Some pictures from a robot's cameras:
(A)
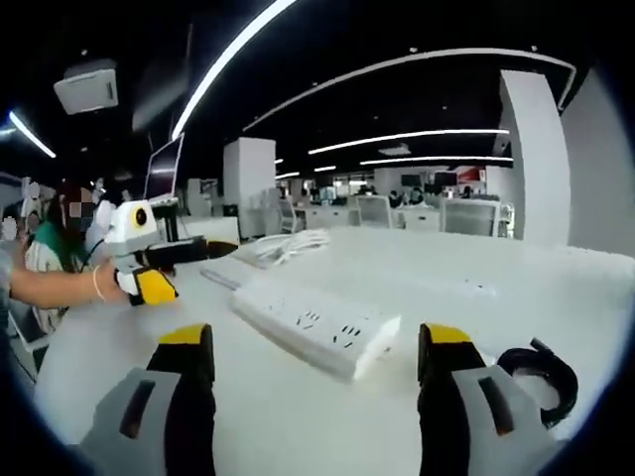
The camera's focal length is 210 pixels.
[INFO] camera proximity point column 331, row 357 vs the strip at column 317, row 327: Point column 331, row 357.
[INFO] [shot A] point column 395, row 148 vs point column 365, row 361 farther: Point column 395, row 148.
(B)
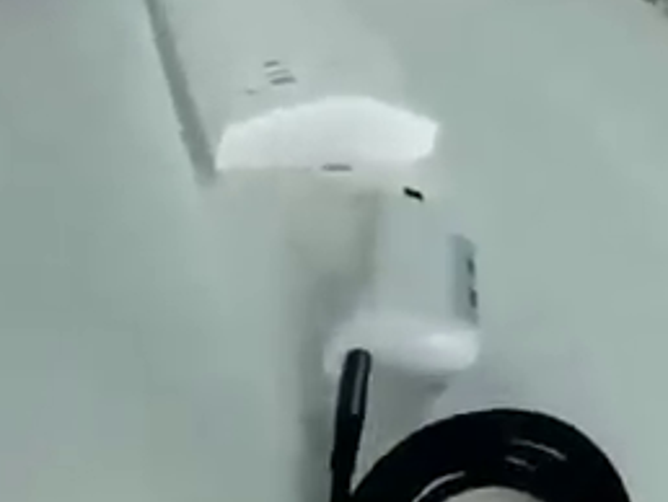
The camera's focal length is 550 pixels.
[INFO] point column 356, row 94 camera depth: 7.9 inches.
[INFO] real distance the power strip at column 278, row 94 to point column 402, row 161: 2.5 inches.
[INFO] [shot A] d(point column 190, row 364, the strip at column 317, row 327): 5.5 inches.
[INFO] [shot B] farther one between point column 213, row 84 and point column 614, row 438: Point column 213, row 84.
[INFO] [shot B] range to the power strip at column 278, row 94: 7.7 inches.
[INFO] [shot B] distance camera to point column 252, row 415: 5.7 inches.
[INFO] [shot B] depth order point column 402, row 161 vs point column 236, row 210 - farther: Point column 402, row 161.
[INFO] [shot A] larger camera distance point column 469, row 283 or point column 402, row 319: Point column 469, row 283.
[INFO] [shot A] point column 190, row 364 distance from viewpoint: 2.5 inches.
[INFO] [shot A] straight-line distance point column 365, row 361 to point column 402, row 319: 3.9 inches.
